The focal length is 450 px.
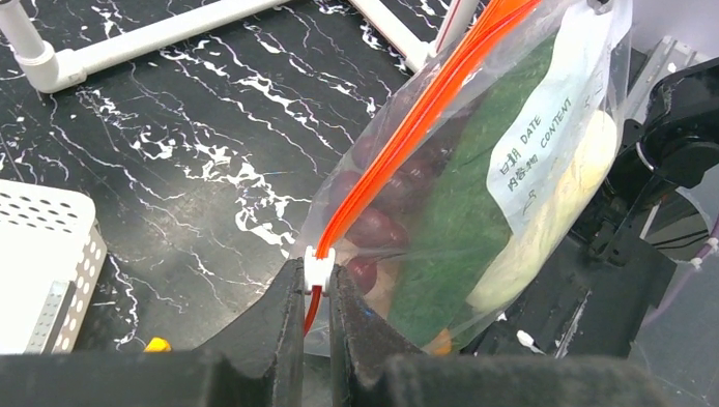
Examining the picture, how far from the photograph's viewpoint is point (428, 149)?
19.5 cm

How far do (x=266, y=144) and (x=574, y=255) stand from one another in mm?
336

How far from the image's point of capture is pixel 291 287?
0.383ft

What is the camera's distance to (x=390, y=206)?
7.96 inches

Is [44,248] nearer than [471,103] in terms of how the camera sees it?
No

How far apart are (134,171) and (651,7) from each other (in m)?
0.702

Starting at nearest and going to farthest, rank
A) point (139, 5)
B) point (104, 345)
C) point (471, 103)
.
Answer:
point (471, 103), point (104, 345), point (139, 5)

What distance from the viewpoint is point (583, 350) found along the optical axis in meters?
0.421

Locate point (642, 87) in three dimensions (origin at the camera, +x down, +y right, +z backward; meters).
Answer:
(-0.152, 0.371, -0.619)

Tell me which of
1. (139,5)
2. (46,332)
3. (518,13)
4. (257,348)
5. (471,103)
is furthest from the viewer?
(139,5)

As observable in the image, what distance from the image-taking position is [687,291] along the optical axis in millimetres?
477

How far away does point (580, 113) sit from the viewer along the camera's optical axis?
206 millimetres

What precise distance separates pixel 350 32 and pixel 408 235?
1.392 ft

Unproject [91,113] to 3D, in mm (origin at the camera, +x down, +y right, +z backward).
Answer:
(-92, -273, -437)

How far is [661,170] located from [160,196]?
467mm

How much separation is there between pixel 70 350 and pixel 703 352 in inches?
22.36

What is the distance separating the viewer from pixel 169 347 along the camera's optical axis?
0.338 metres

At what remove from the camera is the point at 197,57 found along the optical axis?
1.633 feet

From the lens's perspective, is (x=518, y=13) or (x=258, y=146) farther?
(x=258, y=146)

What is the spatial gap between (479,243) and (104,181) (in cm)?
35.8

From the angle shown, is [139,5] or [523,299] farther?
[139,5]

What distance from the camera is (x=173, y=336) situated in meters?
0.354

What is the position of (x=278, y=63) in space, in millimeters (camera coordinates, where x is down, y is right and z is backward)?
(-161, -94, -517)
